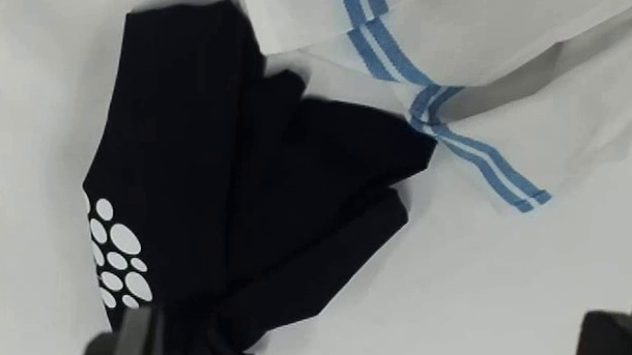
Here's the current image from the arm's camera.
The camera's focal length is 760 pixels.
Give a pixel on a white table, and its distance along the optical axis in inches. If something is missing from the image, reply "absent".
<15, 32>, 21 in

